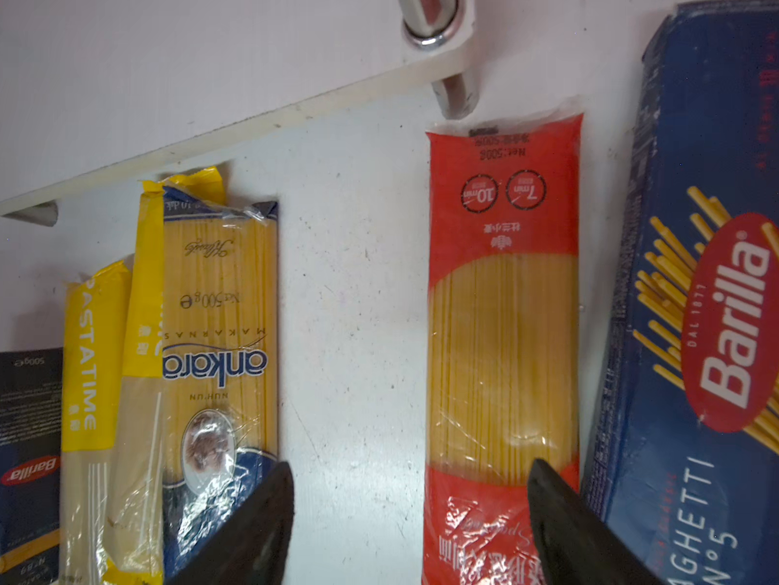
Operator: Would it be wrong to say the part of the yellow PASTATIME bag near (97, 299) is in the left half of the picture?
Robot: no
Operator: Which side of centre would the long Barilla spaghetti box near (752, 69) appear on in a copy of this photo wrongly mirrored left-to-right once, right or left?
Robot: left
